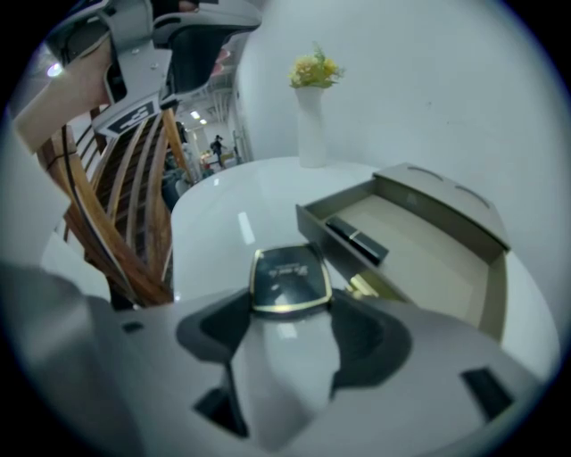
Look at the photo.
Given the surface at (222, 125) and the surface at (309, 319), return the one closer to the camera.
surface at (309, 319)
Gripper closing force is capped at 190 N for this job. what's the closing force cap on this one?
The closing force is capped at 190 N.
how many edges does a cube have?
12 edges
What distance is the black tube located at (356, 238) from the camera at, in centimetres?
12.9
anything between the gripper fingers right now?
Yes, a dark, rounded-square item with a gold rim is between the fingers.
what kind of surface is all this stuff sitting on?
It's a glossy white tabletop with a rounded edge.
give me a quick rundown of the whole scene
A gripper is working over a shiny white table, with a dark gold-rimmed item at its fingertips and an open tan box to the right holding a small black item. A white vase of yellow flowers stands near the back by a white wall. Another gripper-like device shows at the upper left, in front of curved wooden slats.
